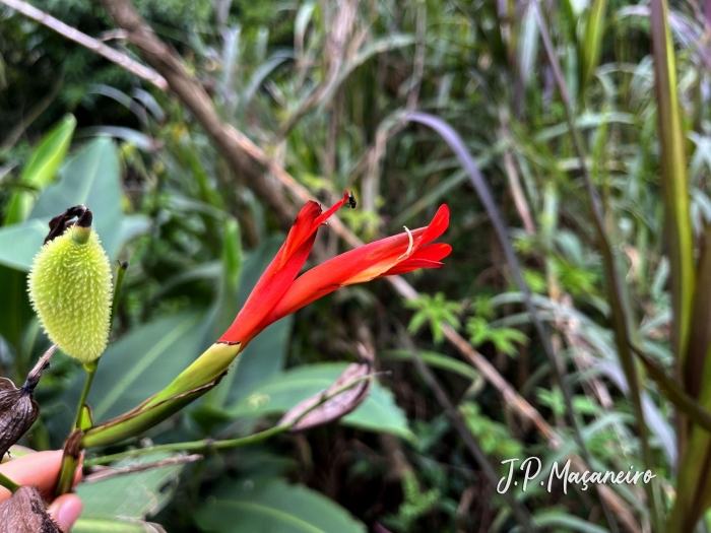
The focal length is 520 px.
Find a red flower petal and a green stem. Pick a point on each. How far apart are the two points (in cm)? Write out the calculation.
Red flower petal: at (366, 266), depth ~ 14.3 cm
Green stem: at (224, 443), depth ~ 14.6 cm
Difference in the image plane ~ 6.3 cm
Depth difference = 14.6 - 14.3 = 0.3 cm
Distance = sqrt(difference in the image plane**2 + depth difference**2) = sqrt(6.3**2 + 0.3**2) = 6.3 cm
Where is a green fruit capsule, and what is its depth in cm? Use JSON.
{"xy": [73, 289], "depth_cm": 13.7}
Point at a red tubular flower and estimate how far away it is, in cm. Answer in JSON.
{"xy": [331, 271], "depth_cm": 13.9}
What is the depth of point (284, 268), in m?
0.14
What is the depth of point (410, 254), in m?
0.14
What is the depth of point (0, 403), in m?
0.12
